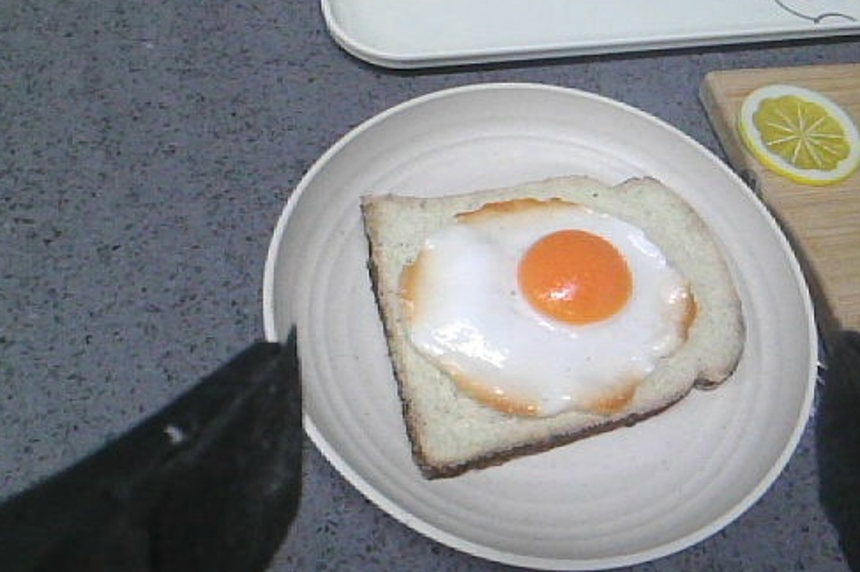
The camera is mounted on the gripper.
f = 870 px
The width across the plate at (629,495) works out to 19.5 centimeters.
The plate at (629,495) sits 29.4 centimeters from the camera.
